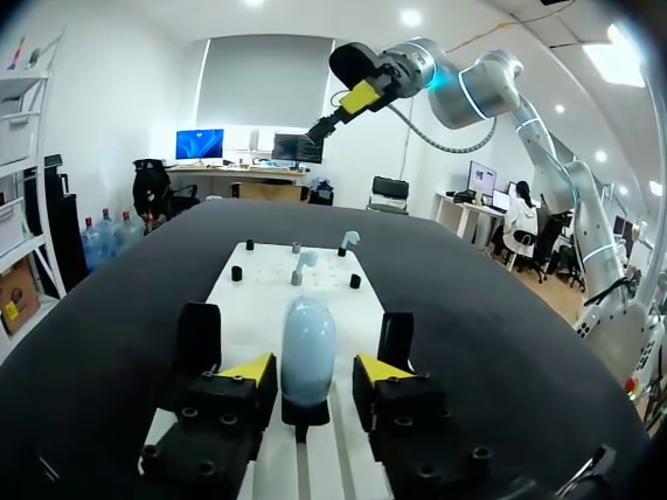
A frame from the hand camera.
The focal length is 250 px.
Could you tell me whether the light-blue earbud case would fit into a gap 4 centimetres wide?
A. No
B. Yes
B.

